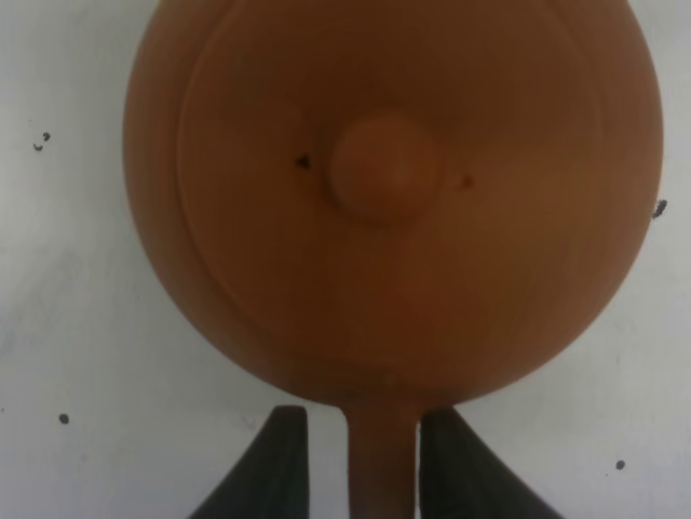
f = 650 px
(1) Checking: how far is pixel 607,496 from my camera right now? Roughly is fine. Spell it out.
Solution: One hundred sixty-two millimetres
(2) Give the depth of pixel 402,68 relative to the camera. Roughly is fine. Spell it out.
Solution: One hundred fourteen millimetres
(3) Pixel 104,115: less than 70 millimetres from camera?
Solution: No
(4) between pixel 36,145 and pixel 232,169 which is further from camera
Solution: Pixel 36,145
(5) Compute the depth of pixel 311,211 in camera coordinates. Roughly is fine. Spell it out.
Solution: One hundred seventeen millimetres
(6) Give me the range from the camera to pixel 53,334. Roughly is fine. Spell it out.
Solution: One hundred fifty-seven millimetres
(7) dist pixel 104,115 to pixel 402,68? Roughly is fine. Spell it out.
Solution: Sixty-nine millimetres
